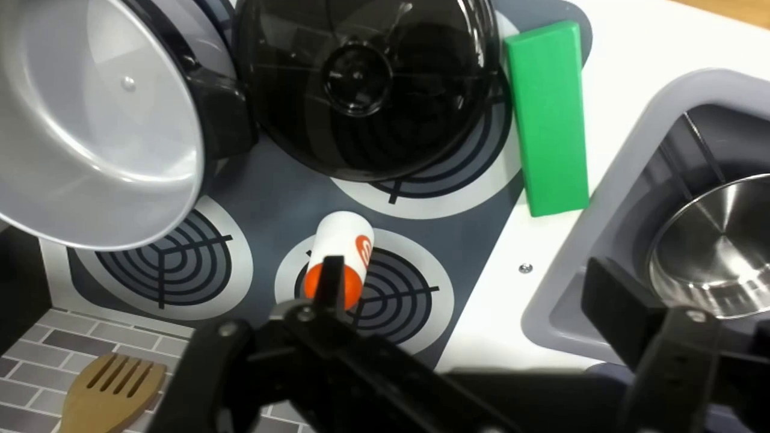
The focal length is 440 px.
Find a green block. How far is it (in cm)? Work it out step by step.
Location: (550, 126)
Opposite edges: (541, 27), (558, 213)
Size in the image = √((558 - 541)² + (213 - 27)²) = 187 px
Real size ≈ 9.1 cm
Depth = focal length × real size / size in the image = 440 × 9.1 / 187 = 21.4 cm
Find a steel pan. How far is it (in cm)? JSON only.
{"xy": [721, 240], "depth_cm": 31.6}
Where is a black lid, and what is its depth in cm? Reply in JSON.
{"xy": [367, 139], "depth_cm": 22.0}
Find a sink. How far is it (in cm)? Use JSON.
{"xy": [620, 180], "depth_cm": 23.1}
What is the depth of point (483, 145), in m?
0.230
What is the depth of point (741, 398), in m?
0.113
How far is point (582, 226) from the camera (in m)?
0.248
